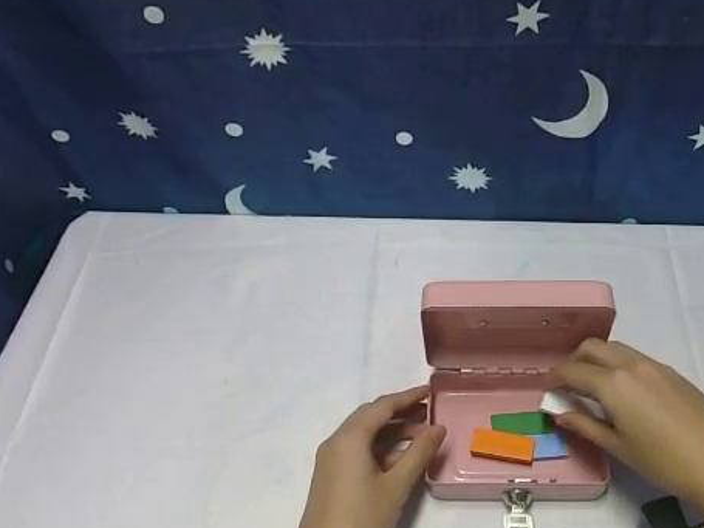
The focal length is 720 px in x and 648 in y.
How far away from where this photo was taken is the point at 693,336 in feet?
1.832

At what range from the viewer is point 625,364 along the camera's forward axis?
0.412 metres

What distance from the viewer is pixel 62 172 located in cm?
72.3

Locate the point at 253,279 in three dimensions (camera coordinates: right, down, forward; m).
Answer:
(-0.085, 0.016, 0.649)

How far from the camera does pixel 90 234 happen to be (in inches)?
28.31

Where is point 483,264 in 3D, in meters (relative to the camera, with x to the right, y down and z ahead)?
(0.117, 0.001, 0.631)

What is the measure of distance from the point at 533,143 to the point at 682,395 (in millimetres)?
286

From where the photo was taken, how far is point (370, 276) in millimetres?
635

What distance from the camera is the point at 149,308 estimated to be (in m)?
0.646

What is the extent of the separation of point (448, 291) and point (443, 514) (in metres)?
0.175

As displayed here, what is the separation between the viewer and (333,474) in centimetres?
45.0

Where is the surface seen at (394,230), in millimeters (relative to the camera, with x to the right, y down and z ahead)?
(40, -34, 667)

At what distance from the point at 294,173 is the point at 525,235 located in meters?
0.219

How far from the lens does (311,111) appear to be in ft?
1.963

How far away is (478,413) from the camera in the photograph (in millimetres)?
530

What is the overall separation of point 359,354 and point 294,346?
5.5cm

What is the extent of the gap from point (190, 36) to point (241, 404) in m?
0.309

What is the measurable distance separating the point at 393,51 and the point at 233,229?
0.827 ft
